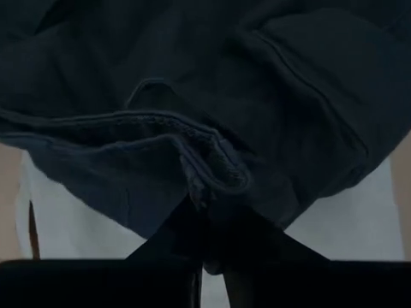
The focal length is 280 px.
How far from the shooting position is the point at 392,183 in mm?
247

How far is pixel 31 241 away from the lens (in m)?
0.255

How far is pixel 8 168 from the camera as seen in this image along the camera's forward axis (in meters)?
0.252

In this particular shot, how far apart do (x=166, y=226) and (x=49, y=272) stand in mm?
41

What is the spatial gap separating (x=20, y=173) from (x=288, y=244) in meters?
0.270

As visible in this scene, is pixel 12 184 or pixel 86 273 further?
pixel 12 184

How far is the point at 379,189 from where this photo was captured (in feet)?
0.805

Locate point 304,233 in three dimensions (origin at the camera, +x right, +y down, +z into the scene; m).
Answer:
(0.084, 0.067, 0.241)

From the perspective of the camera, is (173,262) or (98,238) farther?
(98,238)

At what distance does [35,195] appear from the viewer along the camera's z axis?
248 mm

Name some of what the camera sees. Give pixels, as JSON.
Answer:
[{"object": "dark grey garment", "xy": [193, 102]}]

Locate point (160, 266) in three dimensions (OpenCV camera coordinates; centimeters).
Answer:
(-0.6, 1.4, 3.5)

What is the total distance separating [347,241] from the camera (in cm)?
24.4

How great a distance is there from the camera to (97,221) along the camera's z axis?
24.7cm

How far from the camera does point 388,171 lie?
0.245 m

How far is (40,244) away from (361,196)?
0.293m

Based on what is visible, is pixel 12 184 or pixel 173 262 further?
pixel 12 184

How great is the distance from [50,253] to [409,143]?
0.338m
